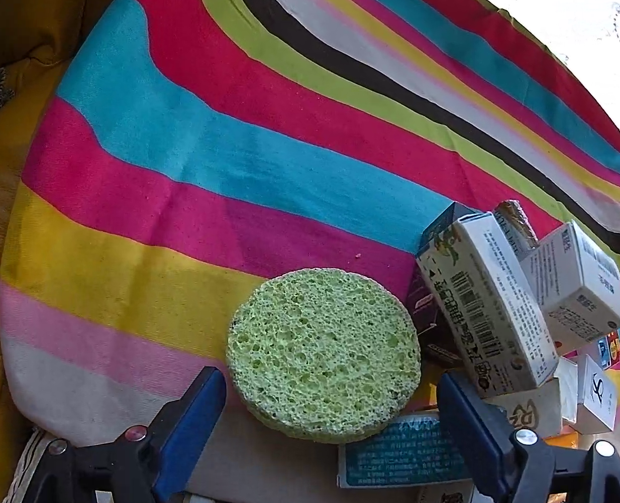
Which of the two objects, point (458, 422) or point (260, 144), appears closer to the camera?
point (458, 422)

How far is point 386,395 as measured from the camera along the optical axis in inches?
3.86

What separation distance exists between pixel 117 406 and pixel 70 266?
0.07 m

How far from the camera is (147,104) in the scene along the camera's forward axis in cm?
15.3

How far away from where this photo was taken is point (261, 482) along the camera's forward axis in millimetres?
106

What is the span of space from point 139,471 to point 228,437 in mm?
67

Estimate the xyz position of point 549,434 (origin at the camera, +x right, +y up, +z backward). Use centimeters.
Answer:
(11.9, -8.8, -9.9)

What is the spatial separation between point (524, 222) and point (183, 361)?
9.84 inches

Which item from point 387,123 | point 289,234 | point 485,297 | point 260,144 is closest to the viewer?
point 485,297

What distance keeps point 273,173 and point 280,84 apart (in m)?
0.10

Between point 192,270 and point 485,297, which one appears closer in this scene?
point 485,297

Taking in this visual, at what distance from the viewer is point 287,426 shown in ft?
0.30

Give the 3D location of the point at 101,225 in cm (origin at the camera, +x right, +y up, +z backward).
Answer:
(-10.8, 1.6, -13.5)

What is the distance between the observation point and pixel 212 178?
171 millimetres

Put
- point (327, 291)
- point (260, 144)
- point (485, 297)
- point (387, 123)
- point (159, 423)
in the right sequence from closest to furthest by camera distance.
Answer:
1. point (159, 423)
2. point (485, 297)
3. point (327, 291)
4. point (260, 144)
5. point (387, 123)

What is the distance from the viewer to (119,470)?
5.1 cm

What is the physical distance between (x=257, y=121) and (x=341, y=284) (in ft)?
0.44

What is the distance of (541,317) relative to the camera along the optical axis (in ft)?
0.32

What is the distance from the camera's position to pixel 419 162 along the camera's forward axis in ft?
0.76

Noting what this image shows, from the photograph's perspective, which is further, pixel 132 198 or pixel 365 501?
pixel 132 198

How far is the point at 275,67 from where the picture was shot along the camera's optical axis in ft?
0.74

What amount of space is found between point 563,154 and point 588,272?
503mm

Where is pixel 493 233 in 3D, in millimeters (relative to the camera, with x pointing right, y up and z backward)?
(73, 9, -109)
